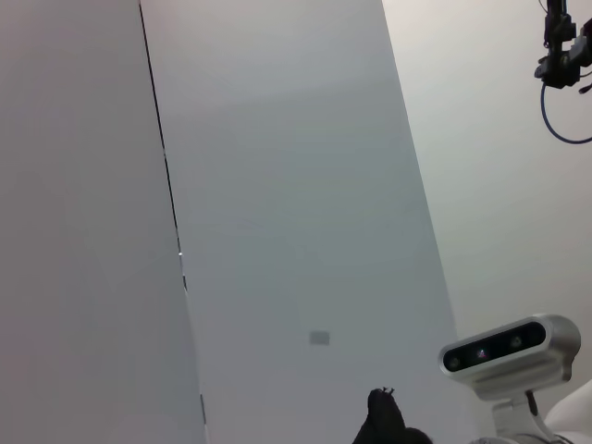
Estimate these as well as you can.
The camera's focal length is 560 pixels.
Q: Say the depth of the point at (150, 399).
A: 30.6 in
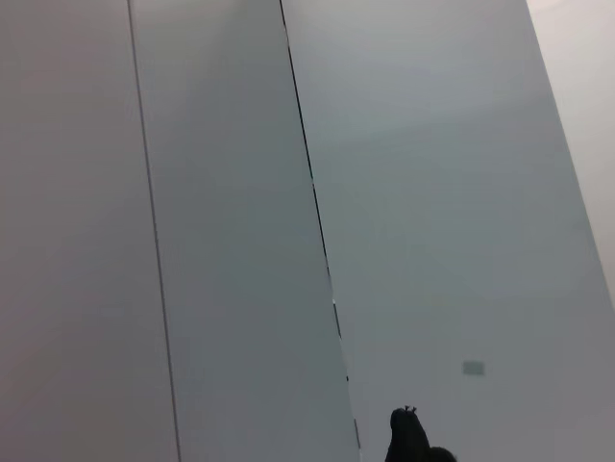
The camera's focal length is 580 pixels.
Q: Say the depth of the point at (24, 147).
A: 21.3 in
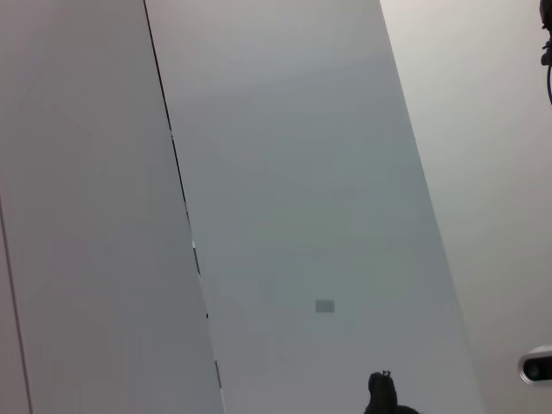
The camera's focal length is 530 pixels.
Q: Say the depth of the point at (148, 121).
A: 35.6 in
